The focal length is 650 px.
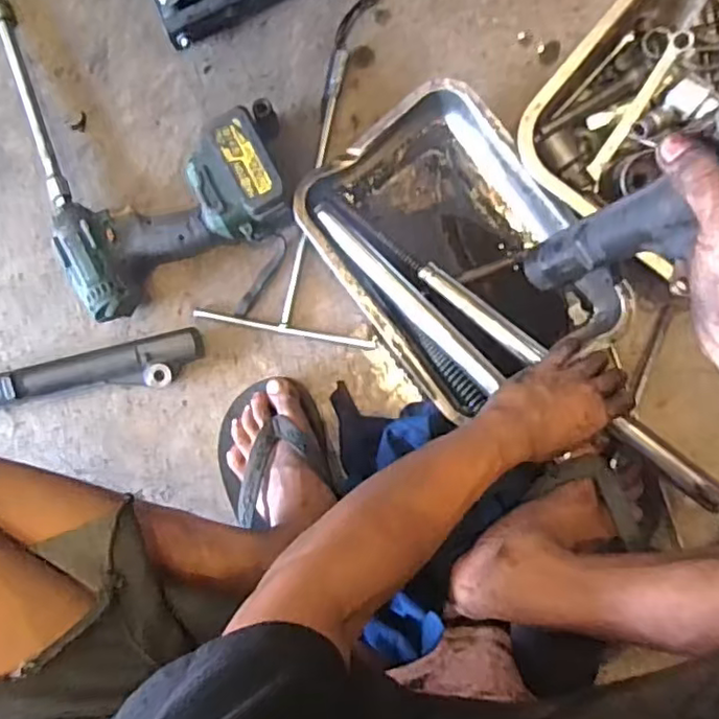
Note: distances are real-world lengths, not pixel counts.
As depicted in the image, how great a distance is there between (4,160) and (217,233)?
283mm

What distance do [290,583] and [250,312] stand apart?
0.394 meters

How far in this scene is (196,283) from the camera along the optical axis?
71.2 centimetres

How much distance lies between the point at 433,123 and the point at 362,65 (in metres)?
0.110

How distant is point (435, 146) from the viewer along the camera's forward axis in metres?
0.712

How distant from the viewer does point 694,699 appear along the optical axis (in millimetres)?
393

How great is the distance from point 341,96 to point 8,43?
0.383m

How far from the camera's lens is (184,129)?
2.366 feet

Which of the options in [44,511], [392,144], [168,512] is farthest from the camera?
[392,144]

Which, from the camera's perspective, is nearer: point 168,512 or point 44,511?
point 44,511

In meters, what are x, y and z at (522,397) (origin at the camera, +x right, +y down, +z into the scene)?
(0.135, 0.033, 0.571)

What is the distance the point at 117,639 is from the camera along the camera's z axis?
1.369ft

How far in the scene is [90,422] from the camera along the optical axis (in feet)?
2.321

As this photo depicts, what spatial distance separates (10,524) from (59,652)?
9.2cm

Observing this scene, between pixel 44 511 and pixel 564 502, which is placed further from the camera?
pixel 564 502

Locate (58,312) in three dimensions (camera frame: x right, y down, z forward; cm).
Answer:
(-34.5, -5.3, 71.0)

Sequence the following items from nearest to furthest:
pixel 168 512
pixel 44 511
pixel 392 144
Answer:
pixel 44 511 < pixel 168 512 < pixel 392 144

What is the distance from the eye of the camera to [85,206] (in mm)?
690

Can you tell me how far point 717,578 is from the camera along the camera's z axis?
47.4 centimetres

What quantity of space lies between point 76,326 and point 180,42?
339 millimetres

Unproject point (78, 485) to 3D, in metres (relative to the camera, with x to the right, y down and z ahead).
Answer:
(-0.216, 0.097, 0.479)

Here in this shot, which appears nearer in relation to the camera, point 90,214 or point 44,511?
point 44,511

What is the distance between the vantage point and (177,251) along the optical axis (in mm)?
671
